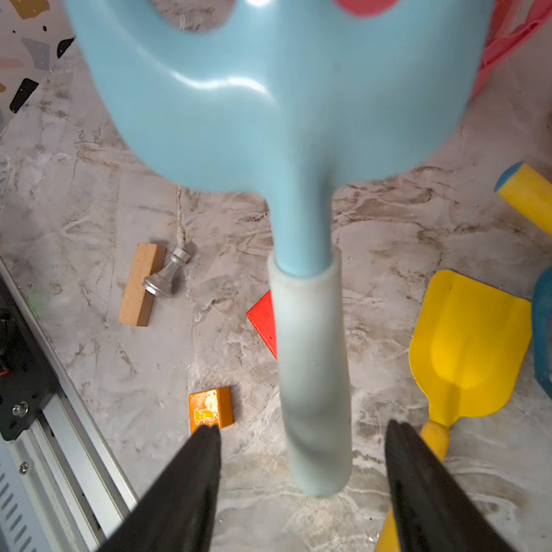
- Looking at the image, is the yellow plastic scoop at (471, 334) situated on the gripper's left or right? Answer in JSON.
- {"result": "right"}
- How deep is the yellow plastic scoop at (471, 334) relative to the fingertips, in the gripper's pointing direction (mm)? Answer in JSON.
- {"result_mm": 132}
